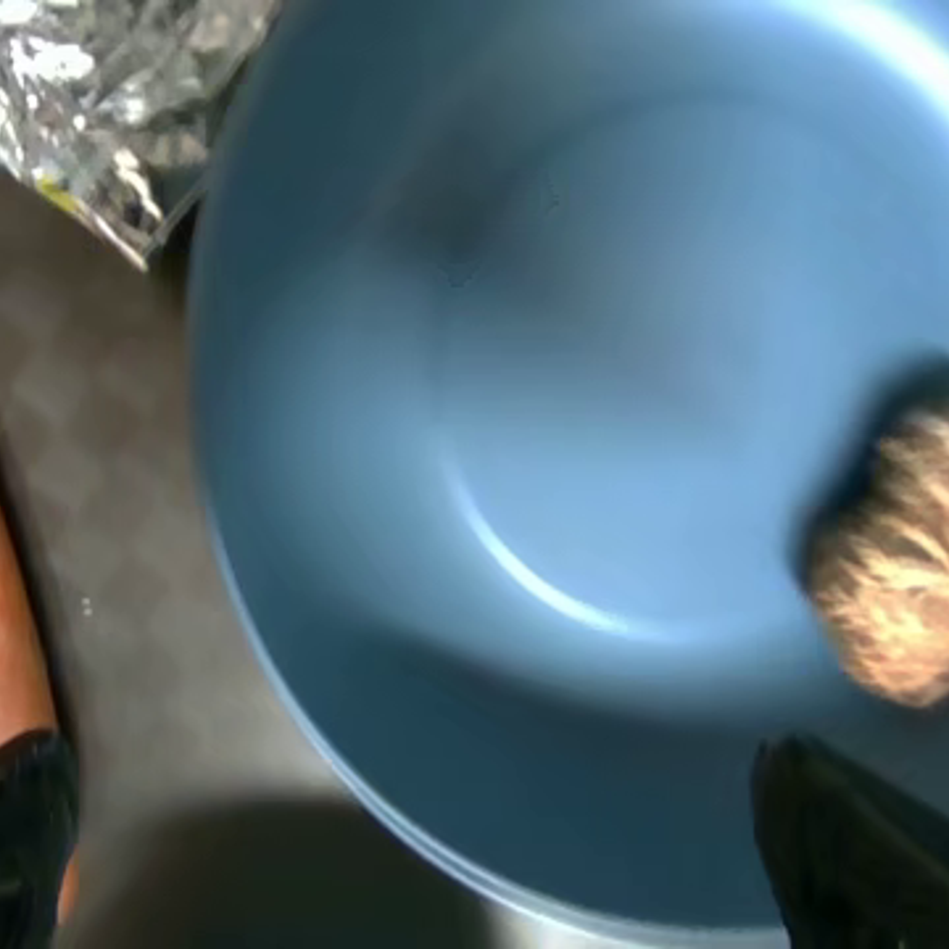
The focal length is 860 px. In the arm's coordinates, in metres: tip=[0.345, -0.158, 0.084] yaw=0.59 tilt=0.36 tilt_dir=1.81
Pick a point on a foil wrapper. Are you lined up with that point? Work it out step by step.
Foil wrapper: pixel (61, 90)
Spot straight below the gripper: (372, 615)
Offset right in the image ≈ -0.055 m
Offset up in the image ≈ 0.094 m
Image right, in the arm's axes = (cos(yaw), sin(yaw)) = (cos(0.59), sin(0.59)) = (0.831, 0.556)
Image up, in the arm's axes = (-sin(yaw), cos(yaw)) = (-0.556, 0.831)
Move = offset right × image right + offset up × image up = -0.055 × (0.831, 0.556) + 0.094 × (-0.556, 0.831) = (-0.098, 0.048) m
New position = tip + move = (0.345, -0.158) + (-0.098, 0.048) = (0.247, -0.110) m
Length of the move = √((-0.098)² + 0.048²) = 0.109 m
Lined up (within 0.02 m)? 0.109 ≥ 0.02, so no
